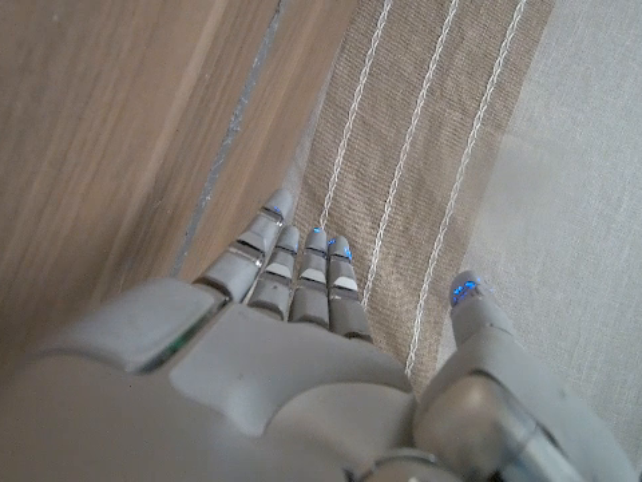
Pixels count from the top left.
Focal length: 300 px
checking depth order, pixel column 54, row 190 or pixel column 539, row 102 nearer the camera? -> Pixel column 54, row 190.
Which sits in front relative to the camera, pixel column 209, row 174 or pixel column 508, row 234? -> Pixel column 209, row 174.
Please tell me the depth of pixel column 63, row 121 as seen from the camera. Give it in inches. -> Around 5.1 inches.
